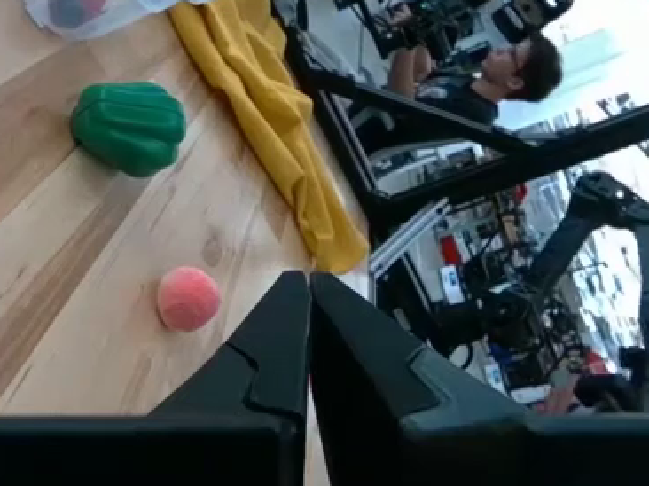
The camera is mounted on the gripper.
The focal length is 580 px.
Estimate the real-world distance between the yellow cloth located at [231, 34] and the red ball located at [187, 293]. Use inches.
11.1
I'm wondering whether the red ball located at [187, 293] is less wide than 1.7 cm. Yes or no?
No.
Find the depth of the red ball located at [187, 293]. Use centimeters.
30.1
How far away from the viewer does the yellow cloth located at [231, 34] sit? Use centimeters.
50.4
